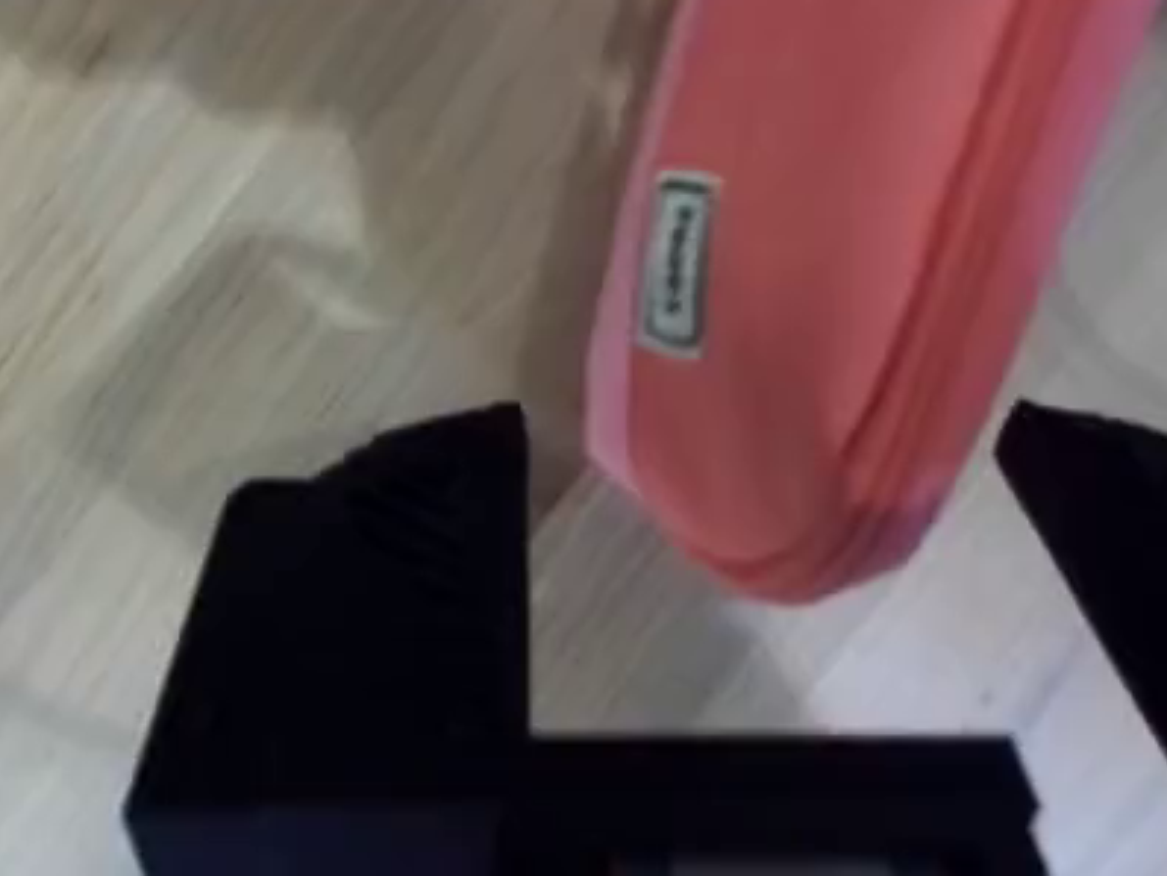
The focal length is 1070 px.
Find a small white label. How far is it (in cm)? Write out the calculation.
Pixel: (671, 327)
Opposite edges: (669, 353), (684, 171)
Size in pixels = √((684 - 669)² + (353 - 171)²) = 183 px
True size ≈ 3.6 cm
Distance from the camera = focal length × true size / size in pixels = 1070 × 3.6 / 183 = 21.0 cm
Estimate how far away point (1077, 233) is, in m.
0.283
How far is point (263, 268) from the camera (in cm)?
24.3
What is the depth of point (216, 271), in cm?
24.2
